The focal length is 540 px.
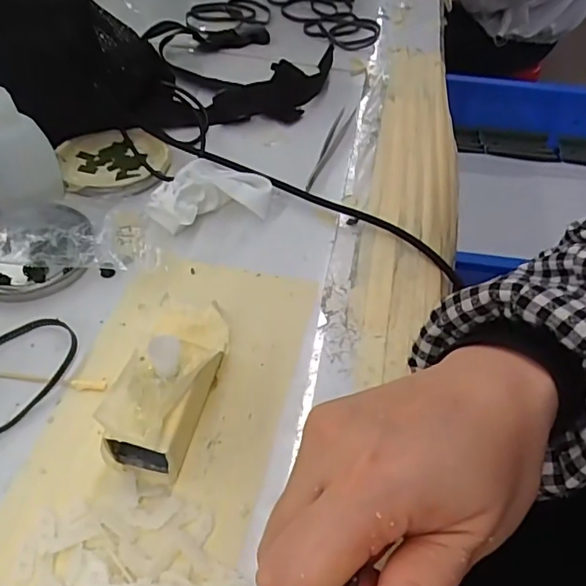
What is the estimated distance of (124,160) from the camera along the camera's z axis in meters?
0.406

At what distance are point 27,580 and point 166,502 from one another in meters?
0.061

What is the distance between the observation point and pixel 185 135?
17.26 inches

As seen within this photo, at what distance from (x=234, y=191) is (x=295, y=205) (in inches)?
1.75

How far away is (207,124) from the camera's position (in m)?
0.449

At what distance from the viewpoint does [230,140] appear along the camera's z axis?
44.6 cm

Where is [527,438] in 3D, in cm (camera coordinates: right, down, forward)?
(8.1, 5.0, 18.7)

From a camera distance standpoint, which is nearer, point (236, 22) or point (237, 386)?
point (237, 386)

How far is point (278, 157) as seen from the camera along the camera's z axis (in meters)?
0.445

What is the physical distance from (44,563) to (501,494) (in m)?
0.182

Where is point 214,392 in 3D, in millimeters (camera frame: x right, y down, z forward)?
(-41, 52, 282)

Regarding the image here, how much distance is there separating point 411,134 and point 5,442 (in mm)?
370

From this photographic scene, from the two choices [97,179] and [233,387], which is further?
[97,179]

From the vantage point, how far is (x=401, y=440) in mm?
169

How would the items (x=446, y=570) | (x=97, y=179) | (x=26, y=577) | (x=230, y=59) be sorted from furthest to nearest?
(x=230, y=59), (x=97, y=179), (x=26, y=577), (x=446, y=570)

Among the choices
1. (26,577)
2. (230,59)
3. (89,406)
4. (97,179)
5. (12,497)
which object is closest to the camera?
(26,577)

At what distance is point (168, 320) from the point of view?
0.272m

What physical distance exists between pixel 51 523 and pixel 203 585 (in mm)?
72

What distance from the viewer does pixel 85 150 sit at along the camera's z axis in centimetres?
41.4

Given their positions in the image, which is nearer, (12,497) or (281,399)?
(12,497)

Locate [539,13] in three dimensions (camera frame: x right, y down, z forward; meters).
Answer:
(0.494, -0.560, 1.080)

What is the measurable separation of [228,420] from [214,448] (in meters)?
0.016

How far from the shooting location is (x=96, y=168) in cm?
40.1
